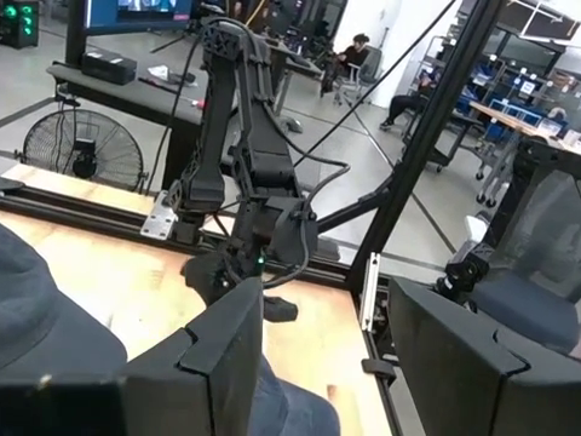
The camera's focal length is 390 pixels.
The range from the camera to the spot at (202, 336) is 3 in.
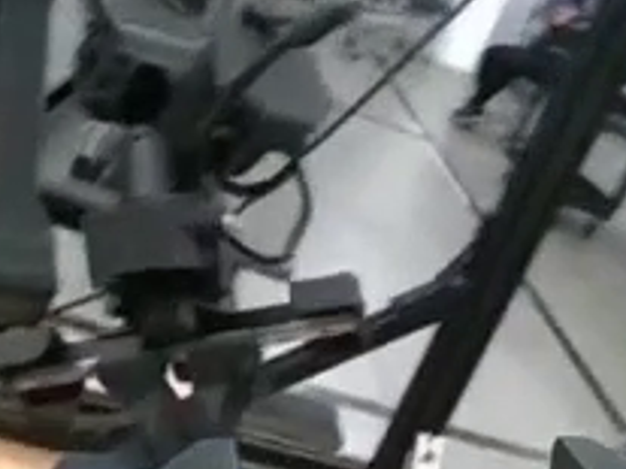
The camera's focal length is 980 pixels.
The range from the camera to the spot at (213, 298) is 18 in.
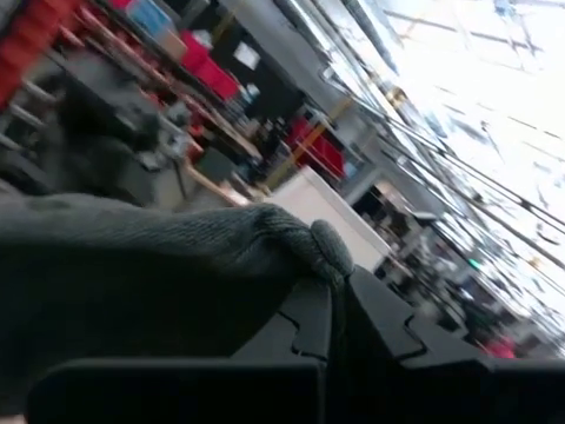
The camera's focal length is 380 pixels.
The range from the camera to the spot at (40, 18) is 84 in.
